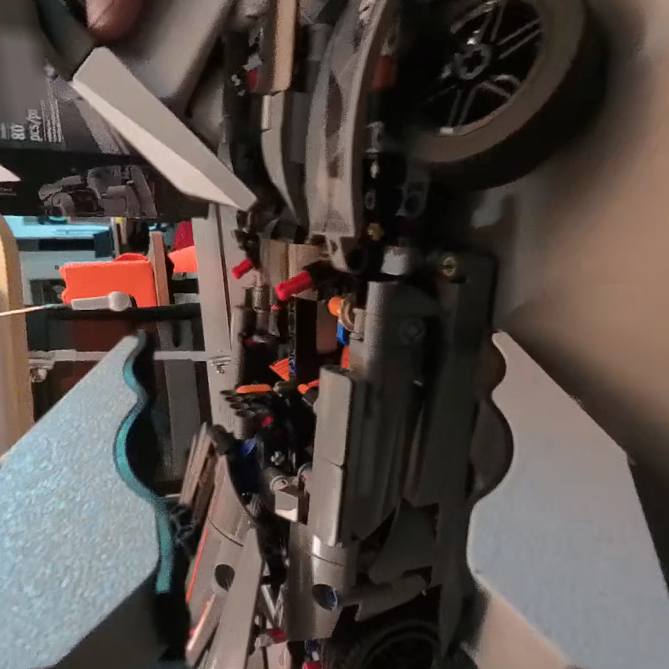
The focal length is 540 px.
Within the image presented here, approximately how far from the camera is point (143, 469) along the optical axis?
9.6 cm

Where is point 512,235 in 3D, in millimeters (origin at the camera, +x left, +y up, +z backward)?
(-45, 24, -143)

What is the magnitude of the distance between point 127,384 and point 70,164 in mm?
432

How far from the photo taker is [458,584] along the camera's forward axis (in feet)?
0.467

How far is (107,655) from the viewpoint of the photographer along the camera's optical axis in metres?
0.061

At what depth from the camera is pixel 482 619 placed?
6.6 cm

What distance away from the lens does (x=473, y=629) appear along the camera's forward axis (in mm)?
67

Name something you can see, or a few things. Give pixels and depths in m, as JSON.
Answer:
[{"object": "dark set box", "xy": [63, 160], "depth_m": 0.462}]

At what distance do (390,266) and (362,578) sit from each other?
0.081m

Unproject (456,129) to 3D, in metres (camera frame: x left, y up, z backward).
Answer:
(-0.027, 0.044, -0.124)

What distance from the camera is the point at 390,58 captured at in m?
0.131

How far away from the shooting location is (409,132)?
0.132 meters

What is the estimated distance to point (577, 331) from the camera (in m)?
0.125
